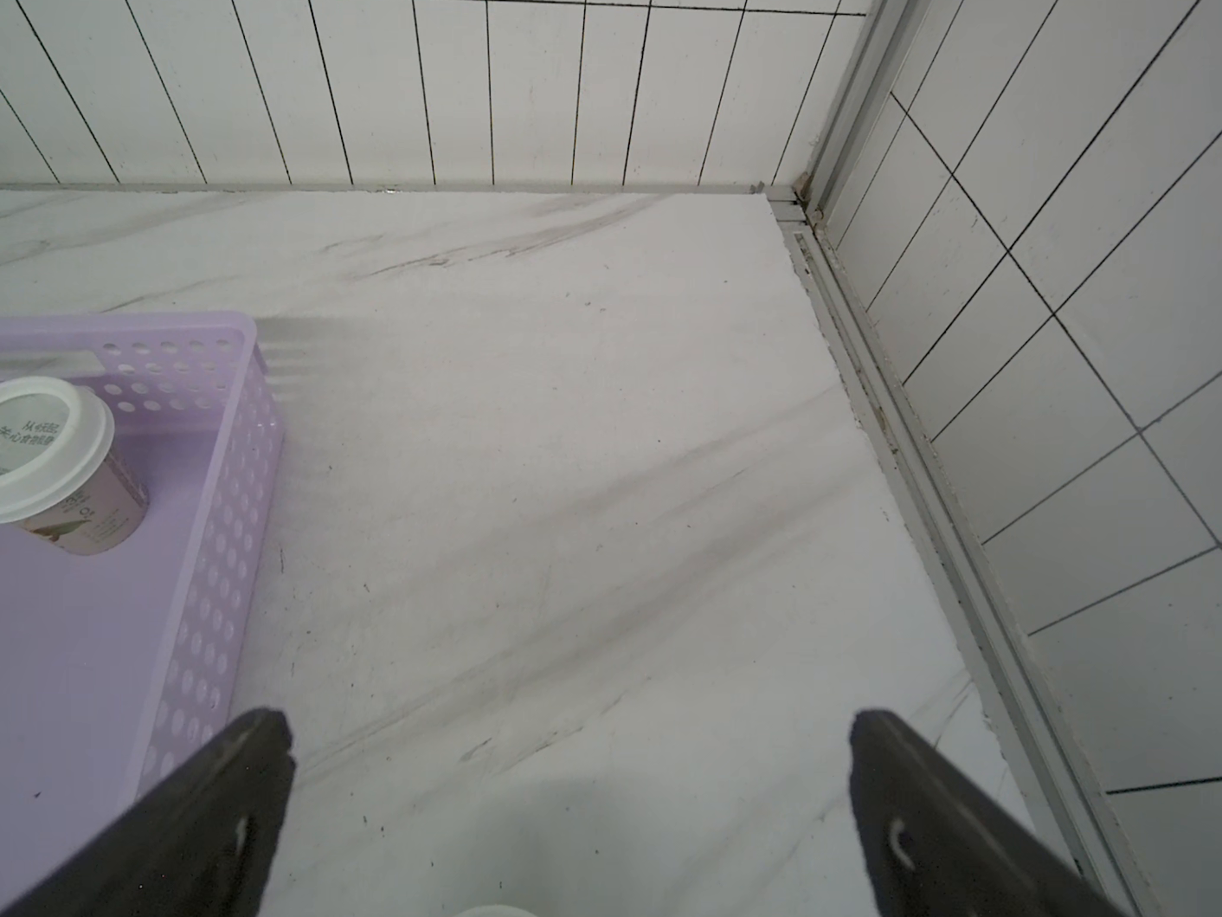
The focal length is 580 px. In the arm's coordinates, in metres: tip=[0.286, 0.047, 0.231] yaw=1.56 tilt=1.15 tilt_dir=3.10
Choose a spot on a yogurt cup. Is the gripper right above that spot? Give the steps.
Yogurt cup: at (23, 461)
Going straight down, the gripper lands at: (538, 853)
Error right in the picture ≈ -0.255 m
Error up in the picture ≈ 0.136 m
Picture right, in the arm's axes = (cos(yaw), sin(yaw)) = (cos(1.56), sin(1.56)) = (0.011, 1.000)
Picture up, in the arm's axes = (-sin(yaw), cos(yaw)) = (-1.000, 0.011)
Move = error right * picture right + error up * picture up = -0.255 * (0.011, 1.000) + 0.136 * (-1.000, 0.011) = (-0.139, -0.254) m
New position = tip + move = (0.286, 0.047) + (-0.139, -0.254) = (0.147, -0.207) m
Length of the move = sqrt((-0.139)^2 + (-0.254)^2) = 0.290 m
Lined up (within 0.02 m)? 0.290 >= 0.02, so no
